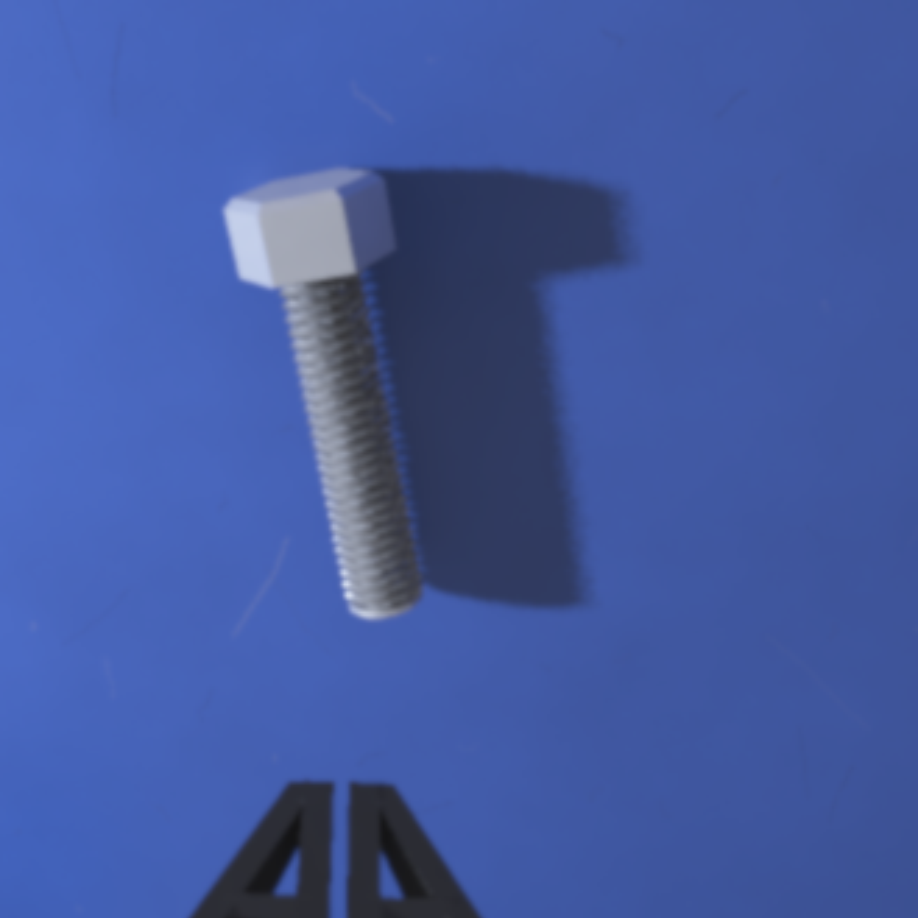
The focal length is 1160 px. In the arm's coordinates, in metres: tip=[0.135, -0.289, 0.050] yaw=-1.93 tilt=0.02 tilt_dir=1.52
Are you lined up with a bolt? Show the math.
Bolt: at (339, 364)
Going straight down, the gripper lands at: (357, 457)
Offset right in the picture ≈ -0.004 m
Offset up in the picture ≈ 0.018 m
Picture right, in the arm's axes = (cos(yaw), sin(yaw)) = (cos(-1.93), sin(-1.93)) = (-0.352, -0.936)
Picture up, in the arm's axes = (-sin(yaw), cos(yaw)) = (0.936, -0.352)
Move = offset right · picture right + offset up · picture up = -0.004 · (-0.352, -0.936) + 0.018 · (0.936, -0.352) = (0.018, -0.003) m
Target = tip + move = (0.135, -0.289) + (0.018, -0.003) = (0.153, -0.292) m
Distance to move = √(0.018² + (-0.003)²) = 0.018 m
Lined up (within 0.02 m)? 0.018 < 0.02, so yes
